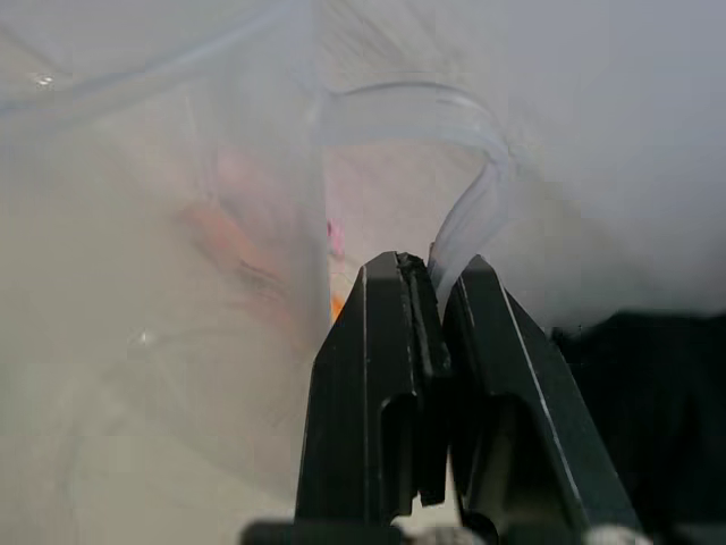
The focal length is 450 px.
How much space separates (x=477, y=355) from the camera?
2.39 inches

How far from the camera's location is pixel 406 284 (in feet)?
0.238

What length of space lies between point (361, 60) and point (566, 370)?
1.509ft

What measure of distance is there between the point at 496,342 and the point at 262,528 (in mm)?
38

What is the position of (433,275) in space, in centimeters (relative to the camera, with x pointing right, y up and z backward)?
(1.2, -0.1, -7.4)

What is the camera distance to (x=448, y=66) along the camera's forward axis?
46.2 centimetres

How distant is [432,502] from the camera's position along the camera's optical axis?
70 millimetres

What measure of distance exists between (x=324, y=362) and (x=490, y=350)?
0.023 metres

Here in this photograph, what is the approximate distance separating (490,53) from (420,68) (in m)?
0.073

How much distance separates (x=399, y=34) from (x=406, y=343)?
0.473 metres

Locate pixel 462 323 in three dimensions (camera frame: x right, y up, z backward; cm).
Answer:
(1.4, -0.8, -6.4)

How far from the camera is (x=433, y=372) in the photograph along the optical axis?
6.1 centimetres

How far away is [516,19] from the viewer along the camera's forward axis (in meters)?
0.436

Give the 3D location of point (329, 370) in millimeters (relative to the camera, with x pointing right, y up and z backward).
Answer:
(-5, -14, -61)

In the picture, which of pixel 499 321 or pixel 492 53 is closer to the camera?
pixel 499 321

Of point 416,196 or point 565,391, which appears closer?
point 565,391

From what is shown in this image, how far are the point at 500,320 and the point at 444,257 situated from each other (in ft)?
0.051

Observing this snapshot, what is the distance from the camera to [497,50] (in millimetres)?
451

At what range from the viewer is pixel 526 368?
0.060 metres

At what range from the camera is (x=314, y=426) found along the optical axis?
59 mm

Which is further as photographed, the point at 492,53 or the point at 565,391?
the point at 492,53
